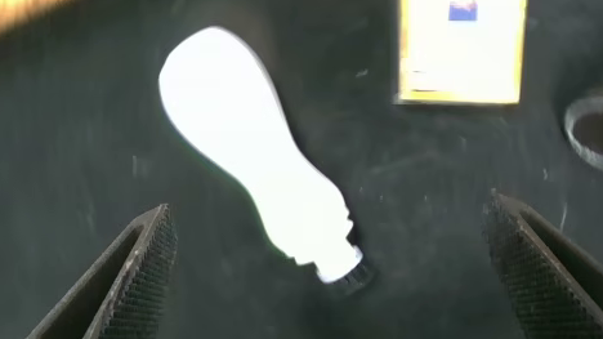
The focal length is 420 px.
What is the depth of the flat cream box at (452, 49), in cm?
21.7
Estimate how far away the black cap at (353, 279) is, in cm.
23.1
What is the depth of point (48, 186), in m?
0.232
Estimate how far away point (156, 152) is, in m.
0.233
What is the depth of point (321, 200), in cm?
21.4
